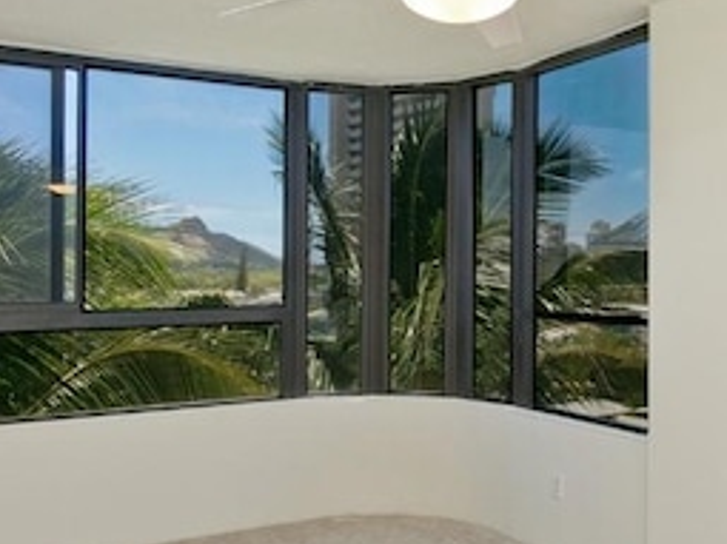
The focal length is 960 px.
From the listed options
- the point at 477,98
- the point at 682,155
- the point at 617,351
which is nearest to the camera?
the point at 682,155

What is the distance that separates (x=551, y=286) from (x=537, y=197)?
423 millimetres

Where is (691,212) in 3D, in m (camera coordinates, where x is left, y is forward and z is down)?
(-1.16, 3.28, -0.21)

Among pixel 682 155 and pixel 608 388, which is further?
pixel 608 388

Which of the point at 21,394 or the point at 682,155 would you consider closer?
the point at 682,155

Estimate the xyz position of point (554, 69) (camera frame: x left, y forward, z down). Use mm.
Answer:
(-879, 4311, -924)

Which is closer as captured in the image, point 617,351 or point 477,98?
point 617,351

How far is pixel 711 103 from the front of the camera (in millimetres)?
3188

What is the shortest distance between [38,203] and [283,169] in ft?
3.88

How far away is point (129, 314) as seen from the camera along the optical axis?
4.60m

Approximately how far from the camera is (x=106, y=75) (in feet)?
14.9

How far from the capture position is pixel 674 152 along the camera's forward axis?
335 centimetres

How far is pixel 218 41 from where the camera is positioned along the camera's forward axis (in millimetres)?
4113

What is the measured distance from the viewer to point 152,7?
11.8ft

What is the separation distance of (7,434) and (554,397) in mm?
2383

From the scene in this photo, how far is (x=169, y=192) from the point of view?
15.5ft

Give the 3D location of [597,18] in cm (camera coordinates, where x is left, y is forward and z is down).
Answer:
(-89, 357, -96)

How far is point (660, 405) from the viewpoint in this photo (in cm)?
340

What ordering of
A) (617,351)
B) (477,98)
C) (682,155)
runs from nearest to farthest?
(682,155)
(617,351)
(477,98)

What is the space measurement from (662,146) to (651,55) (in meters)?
0.35

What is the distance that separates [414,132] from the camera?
16.3 feet

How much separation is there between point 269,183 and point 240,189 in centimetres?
15

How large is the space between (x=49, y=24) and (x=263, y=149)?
1307 millimetres
